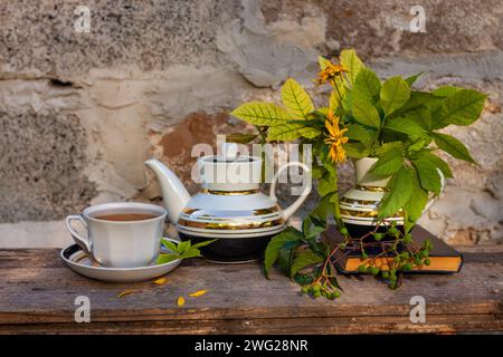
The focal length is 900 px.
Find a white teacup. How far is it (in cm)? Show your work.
Position in the image: (121, 233)
Endpoints: (68, 229), (162, 234)
Apparent size = √((162 - 68)² + (234 - 229)²) = 94 px
Physical size ≈ 11.7 cm
Distance = focal length × physical size / apparent size = 900 × 11.7 / 94 = 112.0 cm
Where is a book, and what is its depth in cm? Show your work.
Position in the image: (419, 237)
Endpoints: (322, 239), (462, 257)
Apparent size = √((462 - 322)² + (257 - 239)²) = 141 px
Physical size ≈ 17.7 cm
Distance = focal length × physical size / apparent size = 900 × 17.7 / 141 = 113.0 cm
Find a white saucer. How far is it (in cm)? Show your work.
Position in the image: (114, 273)
Endpoints: (65, 262), (176, 267)
Apparent size = √((176 - 65)² + (267 - 262)²) = 111 px
Physical size ≈ 13.5 cm
Distance = focal length × physical size / apparent size = 900 × 13.5 / 111 = 109.5 cm
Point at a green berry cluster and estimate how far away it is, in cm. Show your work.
Position in the image: (399, 258)
Endpoints: (358, 270), (430, 243)
Apparent size = √((430 - 358)² + (270 - 243)²) = 77 px
Physical size ≈ 9.5 cm
Distance = focal length × physical size / apparent size = 900 × 9.5 / 77 = 111.0 cm
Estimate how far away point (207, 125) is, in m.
1.351
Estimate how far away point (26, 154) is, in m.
1.335
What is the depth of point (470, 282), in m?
1.109
